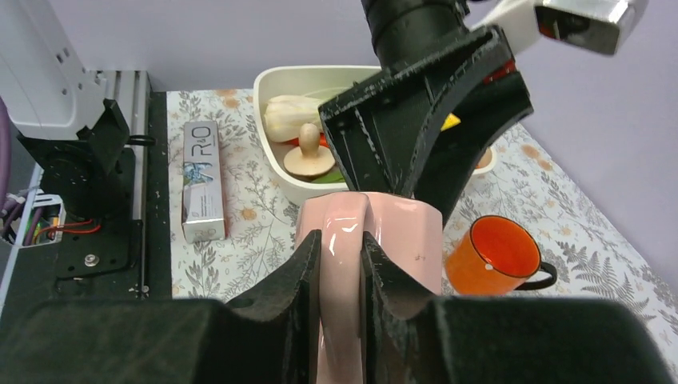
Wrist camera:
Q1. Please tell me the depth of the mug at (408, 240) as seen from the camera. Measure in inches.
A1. Close to 6.4 in.

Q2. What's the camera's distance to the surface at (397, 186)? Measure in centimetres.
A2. Maybe 18.7 cm.

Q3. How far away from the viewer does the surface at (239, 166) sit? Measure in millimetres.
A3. 531 mm, roughly.

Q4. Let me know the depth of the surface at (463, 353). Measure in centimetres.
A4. The depth is 3.2 cm.

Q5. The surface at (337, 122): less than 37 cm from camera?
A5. yep

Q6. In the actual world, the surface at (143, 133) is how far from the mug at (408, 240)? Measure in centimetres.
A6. Around 50.0 cm, point to point.

